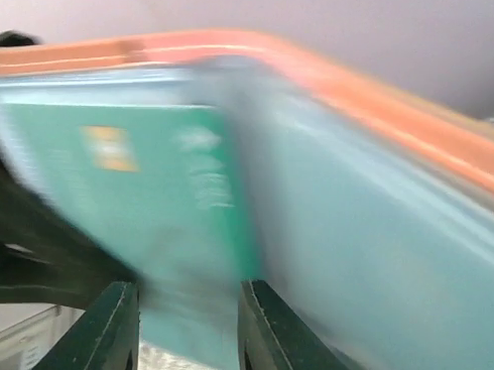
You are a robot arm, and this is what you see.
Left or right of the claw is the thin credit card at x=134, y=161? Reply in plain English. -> From the hand's current position, the thin credit card at x=134, y=161 is to the left.
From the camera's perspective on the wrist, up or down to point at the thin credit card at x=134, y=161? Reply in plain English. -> To aim directly at the thin credit card at x=134, y=161, the end effector must shift, in its own camera frame, up.
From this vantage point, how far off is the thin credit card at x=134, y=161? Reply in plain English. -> The camera is separated from the thin credit card at x=134, y=161 by 3.4 inches.
